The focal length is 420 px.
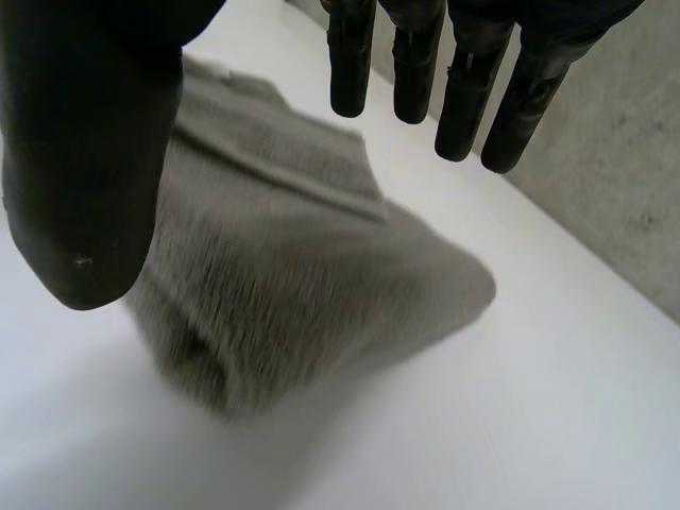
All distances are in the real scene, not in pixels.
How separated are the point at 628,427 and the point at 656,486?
0.045 metres

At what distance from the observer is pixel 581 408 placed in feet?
1.180

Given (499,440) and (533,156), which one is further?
(533,156)

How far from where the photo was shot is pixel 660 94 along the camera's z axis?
20.09 inches

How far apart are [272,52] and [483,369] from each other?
0.498 meters

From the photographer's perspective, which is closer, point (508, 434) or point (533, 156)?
point (508, 434)

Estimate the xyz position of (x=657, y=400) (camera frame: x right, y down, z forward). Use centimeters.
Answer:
(31.3, 14.5, 40.4)

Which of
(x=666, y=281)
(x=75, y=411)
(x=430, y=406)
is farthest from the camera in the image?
(x=666, y=281)

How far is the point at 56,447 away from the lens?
0.670 feet

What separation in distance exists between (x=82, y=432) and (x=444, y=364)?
0.814ft

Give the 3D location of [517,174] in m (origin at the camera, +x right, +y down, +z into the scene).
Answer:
(0.276, -0.117, 0.634)

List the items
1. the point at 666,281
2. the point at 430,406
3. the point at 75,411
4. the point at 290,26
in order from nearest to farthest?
1. the point at 75,411
2. the point at 430,406
3. the point at 666,281
4. the point at 290,26

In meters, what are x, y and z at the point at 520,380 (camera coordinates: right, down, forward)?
(0.155, 0.110, 0.352)

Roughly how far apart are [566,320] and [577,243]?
19.4cm

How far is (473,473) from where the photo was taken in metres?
0.285

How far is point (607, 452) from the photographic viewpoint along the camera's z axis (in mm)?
342

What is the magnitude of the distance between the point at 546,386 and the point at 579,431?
0.136 feet

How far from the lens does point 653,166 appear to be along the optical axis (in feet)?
1.726

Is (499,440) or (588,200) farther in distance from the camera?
(588,200)

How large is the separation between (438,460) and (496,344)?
0.420 feet

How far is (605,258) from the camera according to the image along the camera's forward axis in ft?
1.896

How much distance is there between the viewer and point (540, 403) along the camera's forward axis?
1.134 feet

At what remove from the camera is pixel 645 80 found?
517 mm
